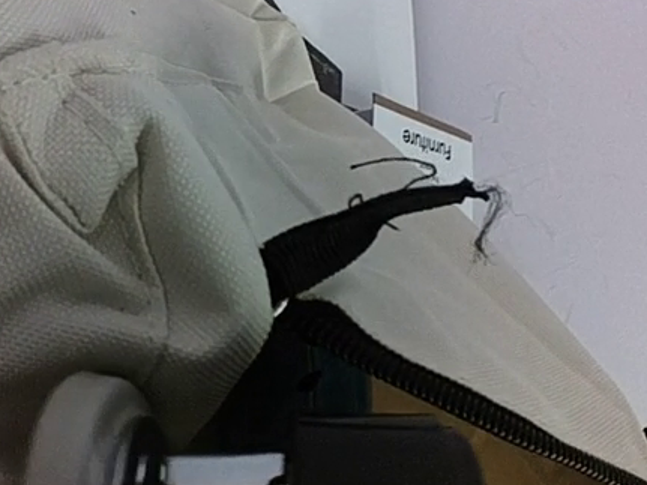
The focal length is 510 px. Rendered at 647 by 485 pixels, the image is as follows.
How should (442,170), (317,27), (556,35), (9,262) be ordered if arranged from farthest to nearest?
1. (556,35)
2. (442,170)
3. (317,27)
4. (9,262)

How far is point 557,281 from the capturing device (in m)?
0.670

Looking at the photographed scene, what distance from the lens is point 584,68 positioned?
602 millimetres

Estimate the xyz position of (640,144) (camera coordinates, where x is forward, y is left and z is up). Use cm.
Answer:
(59.1, -42.8, 12.7)

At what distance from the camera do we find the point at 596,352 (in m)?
0.661

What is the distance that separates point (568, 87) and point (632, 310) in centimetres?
32.0

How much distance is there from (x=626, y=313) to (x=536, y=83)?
13.50 inches

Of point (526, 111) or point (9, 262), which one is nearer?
point (9, 262)

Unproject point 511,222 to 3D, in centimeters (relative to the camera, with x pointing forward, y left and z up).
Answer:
(68.3, -26.3, 2.6)

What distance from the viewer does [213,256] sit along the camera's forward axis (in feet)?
0.303

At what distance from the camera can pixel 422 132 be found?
0.406 meters

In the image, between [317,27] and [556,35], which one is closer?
[317,27]

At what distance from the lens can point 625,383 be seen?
648 millimetres

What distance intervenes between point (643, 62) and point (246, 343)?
0.701m

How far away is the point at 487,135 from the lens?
67.4 centimetres

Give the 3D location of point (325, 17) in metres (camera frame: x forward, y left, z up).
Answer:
(0.378, -0.003, 0.178)

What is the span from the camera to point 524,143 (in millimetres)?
656

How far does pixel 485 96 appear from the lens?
0.664 metres

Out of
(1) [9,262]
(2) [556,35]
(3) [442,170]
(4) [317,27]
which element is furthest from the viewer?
(2) [556,35]

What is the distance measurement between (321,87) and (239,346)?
0.942ft

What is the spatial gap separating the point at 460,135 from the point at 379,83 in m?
0.106

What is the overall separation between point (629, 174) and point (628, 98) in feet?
0.336
